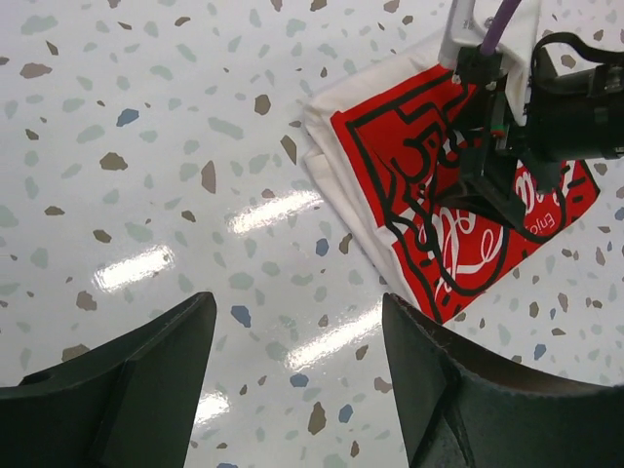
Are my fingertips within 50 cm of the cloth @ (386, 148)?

yes

